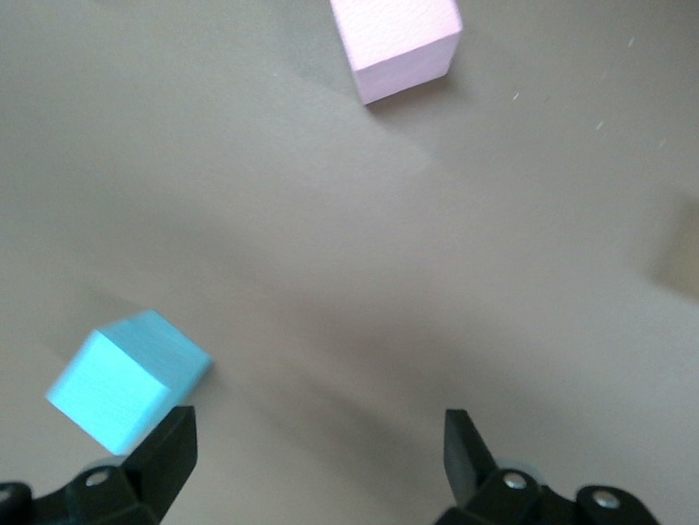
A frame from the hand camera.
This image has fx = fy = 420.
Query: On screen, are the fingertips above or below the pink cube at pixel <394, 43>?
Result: In the frame, the fingertips are below the pink cube at pixel <394, 43>.
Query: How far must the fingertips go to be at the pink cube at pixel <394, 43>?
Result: Close to 194mm.
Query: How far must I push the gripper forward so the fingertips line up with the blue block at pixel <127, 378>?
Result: The blue block at pixel <127, 378> is 97mm ahead.
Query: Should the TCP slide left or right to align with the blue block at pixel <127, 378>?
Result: The answer is left.
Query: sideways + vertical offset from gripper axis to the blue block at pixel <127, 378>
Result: It's 129mm to the left and 23mm down.
